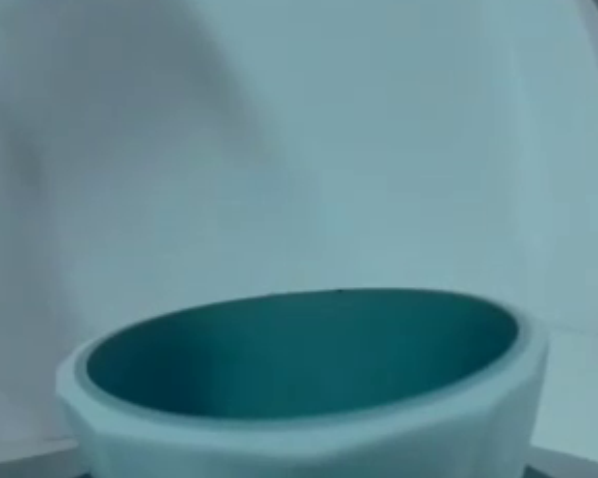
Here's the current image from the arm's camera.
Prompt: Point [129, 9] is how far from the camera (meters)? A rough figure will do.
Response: Maybe 0.29m.

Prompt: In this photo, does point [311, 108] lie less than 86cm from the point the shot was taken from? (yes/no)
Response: yes

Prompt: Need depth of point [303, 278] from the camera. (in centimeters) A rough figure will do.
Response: I'd say 35cm.

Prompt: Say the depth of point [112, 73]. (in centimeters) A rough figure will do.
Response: 29cm from the camera.

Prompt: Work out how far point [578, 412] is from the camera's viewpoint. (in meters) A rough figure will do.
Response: The camera is 0.19m from point [578, 412].

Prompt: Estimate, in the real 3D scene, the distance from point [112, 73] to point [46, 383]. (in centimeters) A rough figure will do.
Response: Close to 34cm.

